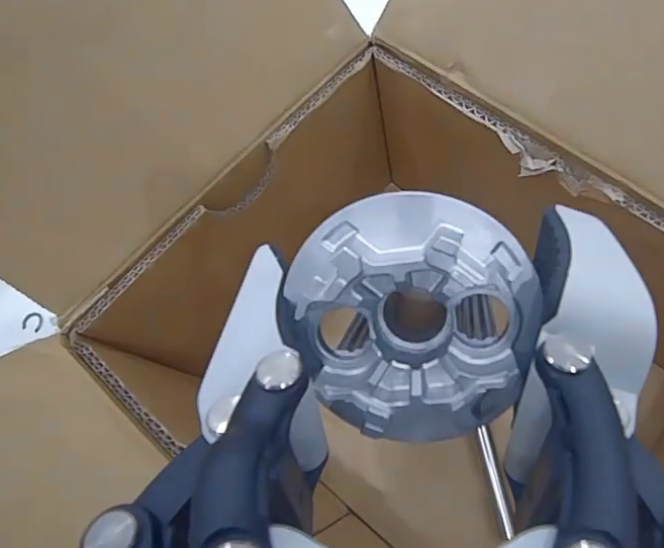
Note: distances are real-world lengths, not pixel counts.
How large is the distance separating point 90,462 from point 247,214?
139mm

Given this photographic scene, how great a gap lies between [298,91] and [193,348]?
0.179 m

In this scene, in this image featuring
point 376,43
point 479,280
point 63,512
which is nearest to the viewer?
point 479,280

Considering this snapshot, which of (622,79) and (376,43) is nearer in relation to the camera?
(622,79)

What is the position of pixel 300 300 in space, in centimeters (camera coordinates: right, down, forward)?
(-0.7, 0.7, 11.3)

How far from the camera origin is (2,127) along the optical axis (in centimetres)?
23.0

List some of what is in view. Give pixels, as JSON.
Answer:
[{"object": "thin metal rod", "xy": [493, 479]}]

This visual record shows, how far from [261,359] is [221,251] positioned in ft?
0.717

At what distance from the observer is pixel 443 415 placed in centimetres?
11.3

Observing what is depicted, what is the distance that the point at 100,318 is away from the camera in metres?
0.268

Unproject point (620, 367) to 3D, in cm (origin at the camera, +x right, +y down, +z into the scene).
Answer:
(5.0, 1.8, 8.1)

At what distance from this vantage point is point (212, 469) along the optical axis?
7.9cm

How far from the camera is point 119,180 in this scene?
9.90 inches

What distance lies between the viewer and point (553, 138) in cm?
23.6

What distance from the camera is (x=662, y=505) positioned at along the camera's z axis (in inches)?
2.73

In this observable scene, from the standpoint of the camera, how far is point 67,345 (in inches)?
10.03

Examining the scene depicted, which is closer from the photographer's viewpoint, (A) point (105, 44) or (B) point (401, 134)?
(A) point (105, 44)

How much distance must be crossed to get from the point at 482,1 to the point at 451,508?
0.316 metres
